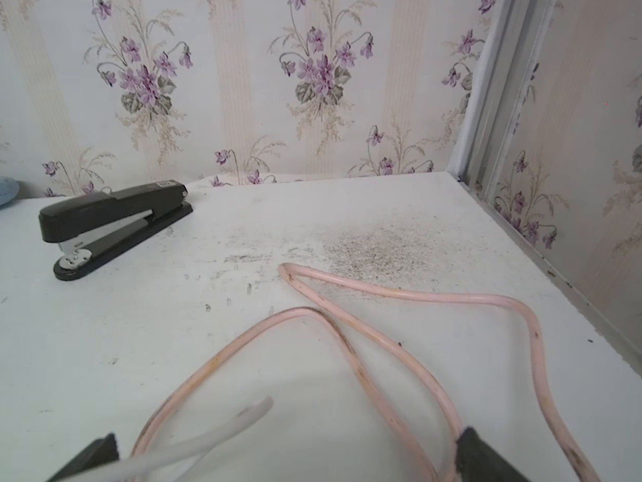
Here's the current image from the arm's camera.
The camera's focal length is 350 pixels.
**From where the camera sits, does point column 287, row 317 lie nearer than point column 212, row 228?**
yes

**Which one is more in the foreground, point column 540, row 1 or point column 479, row 90?**
point column 540, row 1

**Find the depth of point column 90, row 266. I need it in cm.**
31.0 cm

**i need the depth for point column 135, row 7
I need it in cm.**
38.3 cm

**Tell me the distance from the camera to point column 331, row 329. I need it in cm.**
26.4 cm

**Could you tell me how far apart point column 287, row 317 and point column 212, row 228 really are? I need it in cm.**
15.6 cm

